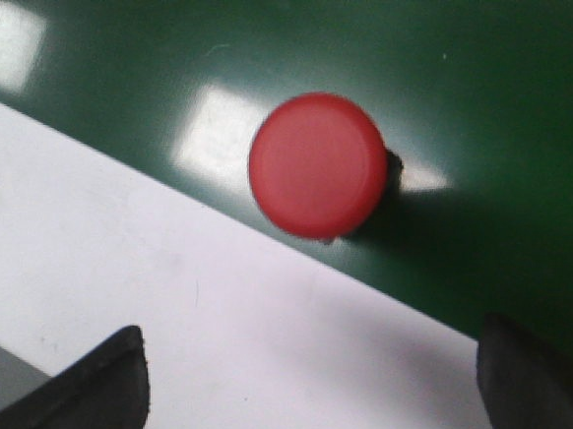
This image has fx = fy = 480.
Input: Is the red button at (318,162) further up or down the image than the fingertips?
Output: up
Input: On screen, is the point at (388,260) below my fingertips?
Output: no
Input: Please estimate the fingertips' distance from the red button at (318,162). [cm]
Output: roughly 4.7 centimetres
